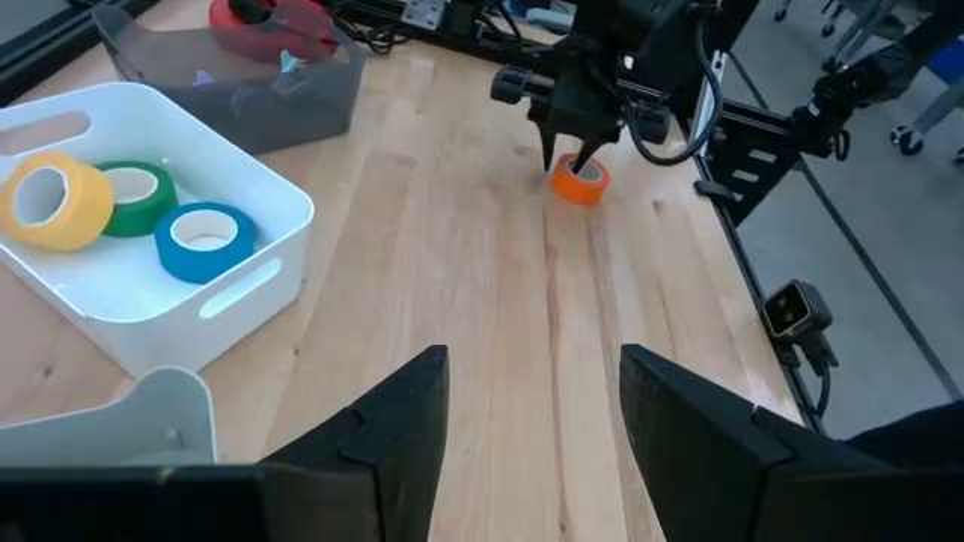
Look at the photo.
If you had to point to where the green tape roll isn't, would you point left or right of centre? -> Right.
Suppose a robot drags the green tape roll a little to the left. Relative to the image, is that toward the centre or away from the centre? -> Away from the centre.
Is it false that the blue tape at (x=196, y=265) sits left of the photo's centre? -> No.
Poking the white plastic bin at (x=158, y=321) so it moves toward the image's vertical centre line: left or right side? -> Left.
